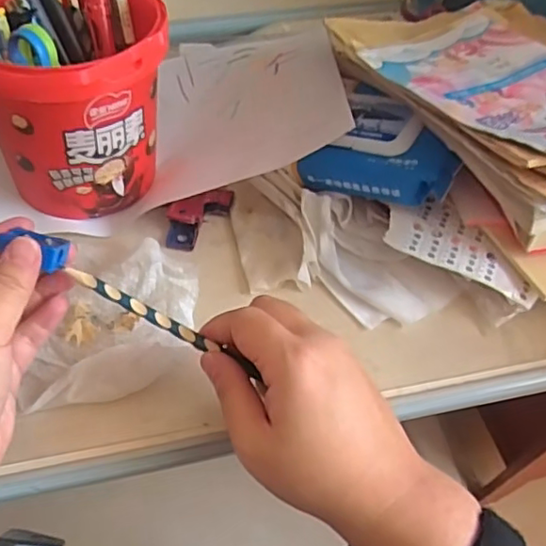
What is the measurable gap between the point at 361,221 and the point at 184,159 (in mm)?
144

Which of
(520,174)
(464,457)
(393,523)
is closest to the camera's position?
(393,523)

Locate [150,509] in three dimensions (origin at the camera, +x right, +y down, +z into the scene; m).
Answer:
(-0.170, 0.327, 0.793)

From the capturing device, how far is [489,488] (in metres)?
0.871

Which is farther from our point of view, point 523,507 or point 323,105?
point 523,507

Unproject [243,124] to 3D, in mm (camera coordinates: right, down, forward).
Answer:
(-24, -115, 474)

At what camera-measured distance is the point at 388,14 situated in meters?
0.640

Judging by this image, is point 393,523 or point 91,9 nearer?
point 393,523

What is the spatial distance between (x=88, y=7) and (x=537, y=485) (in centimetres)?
98.4

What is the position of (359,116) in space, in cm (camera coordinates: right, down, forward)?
(6.1, -11.2, 44.5)

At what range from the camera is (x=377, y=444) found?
276 mm

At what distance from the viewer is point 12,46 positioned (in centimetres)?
35.1

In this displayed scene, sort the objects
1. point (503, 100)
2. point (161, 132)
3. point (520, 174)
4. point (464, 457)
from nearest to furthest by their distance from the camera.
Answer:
1. point (520, 174)
2. point (503, 100)
3. point (161, 132)
4. point (464, 457)

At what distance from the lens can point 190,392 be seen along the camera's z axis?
355 mm

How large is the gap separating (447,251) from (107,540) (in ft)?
2.036

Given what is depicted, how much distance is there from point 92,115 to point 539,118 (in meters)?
0.271

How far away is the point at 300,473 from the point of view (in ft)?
0.871

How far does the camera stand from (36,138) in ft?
1.225

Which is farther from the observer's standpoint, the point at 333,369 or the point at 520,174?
the point at 520,174

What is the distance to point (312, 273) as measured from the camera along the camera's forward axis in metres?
0.417

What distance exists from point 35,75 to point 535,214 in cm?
28.8

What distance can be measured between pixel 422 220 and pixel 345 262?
60 millimetres

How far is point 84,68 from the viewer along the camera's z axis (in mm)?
336
